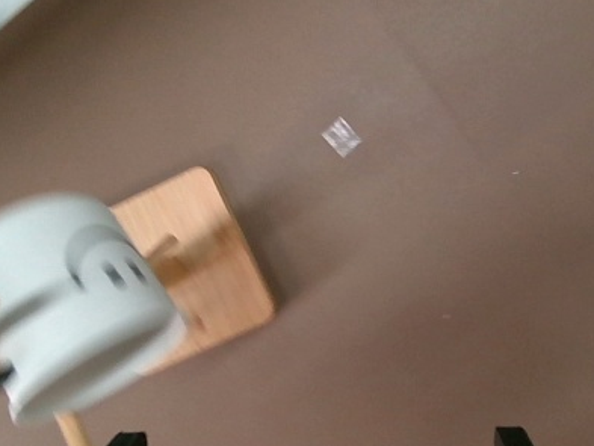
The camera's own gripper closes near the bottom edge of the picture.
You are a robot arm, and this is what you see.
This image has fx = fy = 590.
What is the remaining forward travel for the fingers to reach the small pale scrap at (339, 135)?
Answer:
39.0 cm
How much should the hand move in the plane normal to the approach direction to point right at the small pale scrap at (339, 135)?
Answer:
left: 1.2 cm, then up: 10.8 cm
